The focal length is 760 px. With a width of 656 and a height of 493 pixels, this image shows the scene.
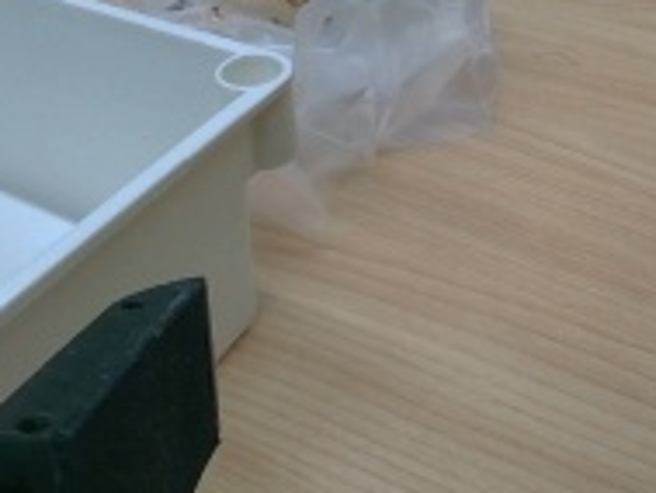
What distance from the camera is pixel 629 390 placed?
21.0cm

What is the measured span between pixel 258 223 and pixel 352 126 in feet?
0.166

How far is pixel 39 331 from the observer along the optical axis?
0.504 feet

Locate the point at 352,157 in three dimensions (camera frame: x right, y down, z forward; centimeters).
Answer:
(1.0, -3.3, 29.0)

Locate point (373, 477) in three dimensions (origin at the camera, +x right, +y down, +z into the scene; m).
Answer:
(0.012, 0.061, 0.199)

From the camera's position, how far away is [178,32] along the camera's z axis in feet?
0.688

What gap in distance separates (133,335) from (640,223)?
22.2cm

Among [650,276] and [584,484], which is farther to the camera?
[650,276]

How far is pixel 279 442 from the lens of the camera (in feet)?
0.688

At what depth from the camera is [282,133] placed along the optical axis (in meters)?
0.197

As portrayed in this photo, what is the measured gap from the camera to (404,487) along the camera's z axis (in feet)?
0.642

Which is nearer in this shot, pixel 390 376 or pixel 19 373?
pixel 19 373

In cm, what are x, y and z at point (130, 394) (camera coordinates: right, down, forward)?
(-1.9, 1.5, 7.8)

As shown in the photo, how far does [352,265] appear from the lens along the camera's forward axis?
0.845 ft

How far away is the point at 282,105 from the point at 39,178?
0.125 m

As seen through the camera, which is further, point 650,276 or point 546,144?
point 546,144

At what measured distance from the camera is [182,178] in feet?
0.569

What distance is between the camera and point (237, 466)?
20.6 centimetres

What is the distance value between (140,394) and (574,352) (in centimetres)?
17.1

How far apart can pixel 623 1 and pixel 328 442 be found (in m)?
0.297

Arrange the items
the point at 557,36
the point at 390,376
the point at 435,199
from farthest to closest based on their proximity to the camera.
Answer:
the point at 557,36 > the point at 435,199 > the point at 390,376

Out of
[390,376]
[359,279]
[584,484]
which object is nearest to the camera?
[584,484]

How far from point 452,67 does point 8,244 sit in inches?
6.86
